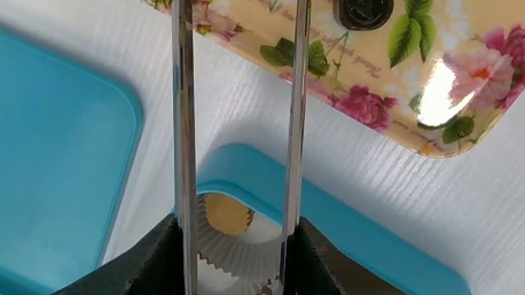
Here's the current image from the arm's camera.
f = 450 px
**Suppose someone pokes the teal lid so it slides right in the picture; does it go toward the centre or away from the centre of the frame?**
Toward the centre.

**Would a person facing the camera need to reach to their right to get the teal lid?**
Yes.

